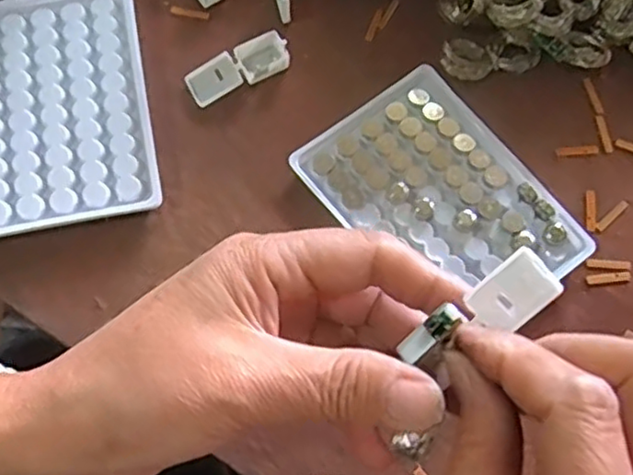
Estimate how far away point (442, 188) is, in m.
0.324
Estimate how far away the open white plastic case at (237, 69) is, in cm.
34.9
